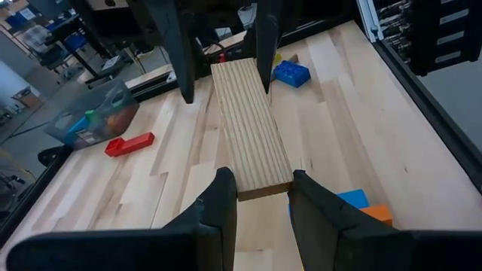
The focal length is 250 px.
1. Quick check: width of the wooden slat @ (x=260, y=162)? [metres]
Around 0.023 metres, I'd say.
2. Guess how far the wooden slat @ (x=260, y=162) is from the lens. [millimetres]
About 101 millimetres.
